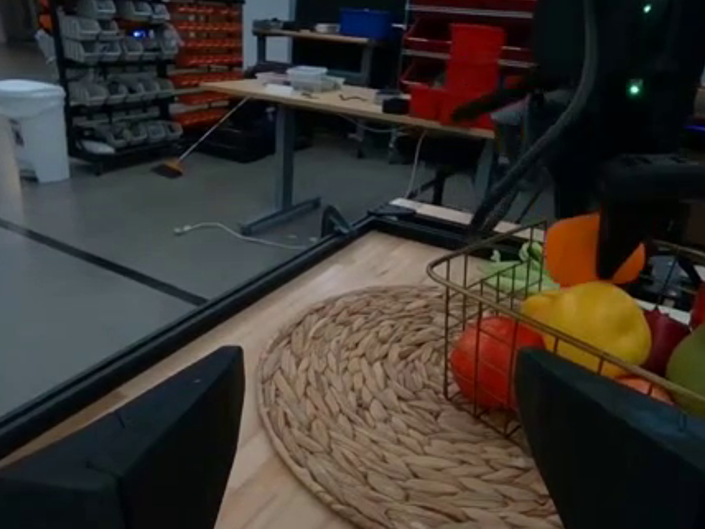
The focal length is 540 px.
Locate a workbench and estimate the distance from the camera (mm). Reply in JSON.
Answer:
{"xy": [302, 101], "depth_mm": 2585}

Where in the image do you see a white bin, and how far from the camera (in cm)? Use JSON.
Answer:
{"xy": [32, 121], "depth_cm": 341.5}

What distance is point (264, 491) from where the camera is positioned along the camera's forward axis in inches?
14.27

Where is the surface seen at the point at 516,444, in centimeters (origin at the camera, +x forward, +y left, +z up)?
(41.2, -12.7, -13.9)

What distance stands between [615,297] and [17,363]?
2035 mm

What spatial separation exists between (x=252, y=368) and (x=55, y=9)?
12.933 feet

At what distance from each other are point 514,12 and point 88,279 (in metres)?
3.151

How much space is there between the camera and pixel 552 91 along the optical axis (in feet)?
1.290

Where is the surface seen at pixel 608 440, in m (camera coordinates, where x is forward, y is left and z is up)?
(0.077, -0.037, -0.026)

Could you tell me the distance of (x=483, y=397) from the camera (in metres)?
0.420

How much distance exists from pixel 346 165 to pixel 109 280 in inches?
94.36

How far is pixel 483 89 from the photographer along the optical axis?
2.220 m

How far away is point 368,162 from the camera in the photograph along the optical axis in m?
4.560

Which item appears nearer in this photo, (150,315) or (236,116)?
(150,315)

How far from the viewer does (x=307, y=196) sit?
141.47 inches

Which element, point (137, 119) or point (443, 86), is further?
point (137, 119)

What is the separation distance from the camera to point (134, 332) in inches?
81.67

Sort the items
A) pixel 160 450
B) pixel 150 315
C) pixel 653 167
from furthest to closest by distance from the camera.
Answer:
1. pixel 150 315
2. pixel 653 167
3. pixel 160 450

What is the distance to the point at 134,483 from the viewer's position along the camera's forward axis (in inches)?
2.32
